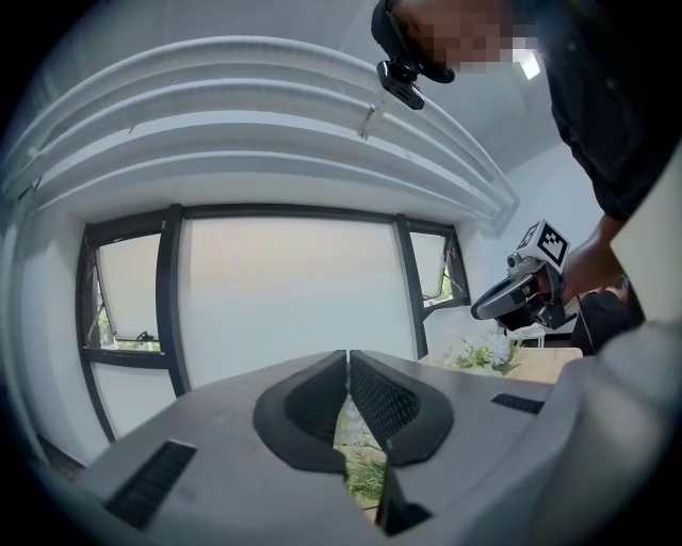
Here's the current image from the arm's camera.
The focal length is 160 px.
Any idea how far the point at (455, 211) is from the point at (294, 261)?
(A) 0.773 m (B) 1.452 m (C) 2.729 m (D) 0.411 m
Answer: B
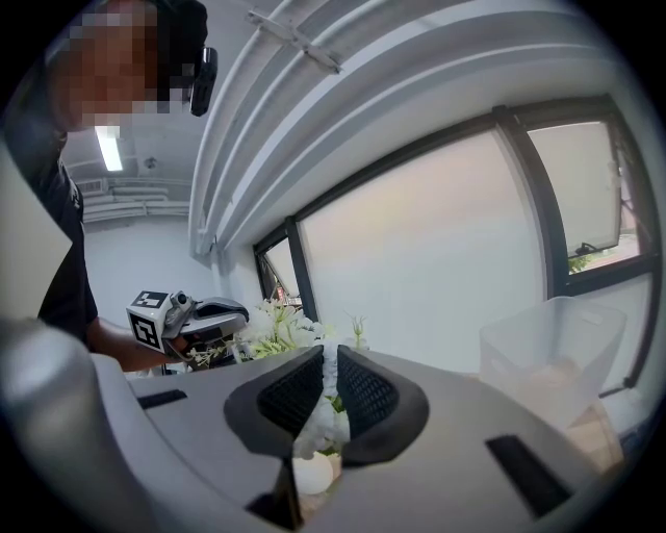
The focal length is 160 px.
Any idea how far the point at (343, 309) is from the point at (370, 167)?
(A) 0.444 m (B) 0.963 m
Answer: B
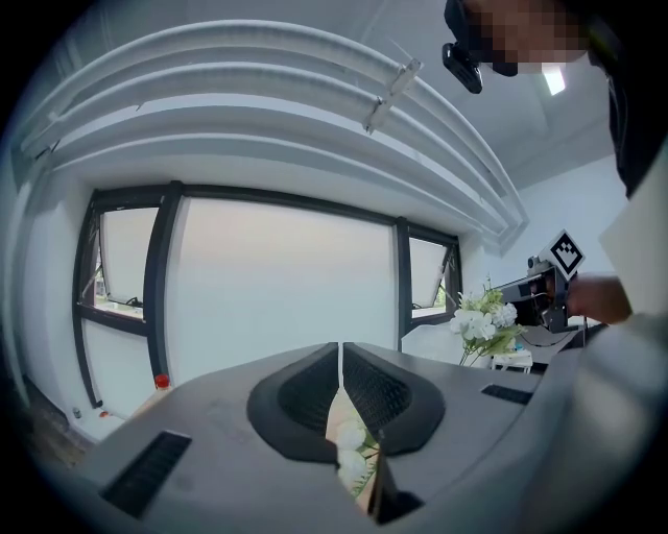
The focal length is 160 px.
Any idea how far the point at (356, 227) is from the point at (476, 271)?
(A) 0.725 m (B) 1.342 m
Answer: B
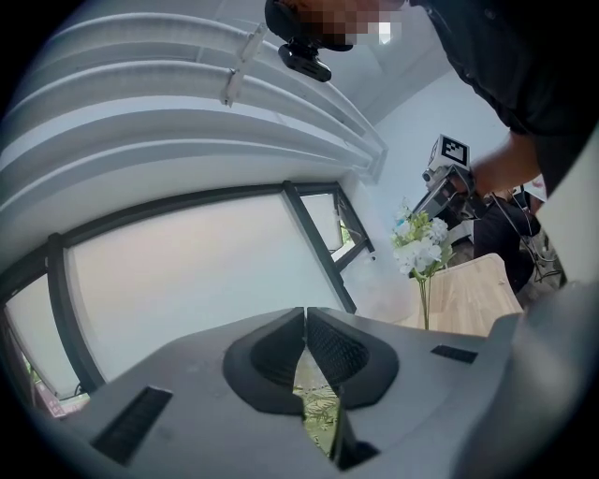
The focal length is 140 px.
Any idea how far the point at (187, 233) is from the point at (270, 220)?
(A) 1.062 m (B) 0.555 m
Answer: B
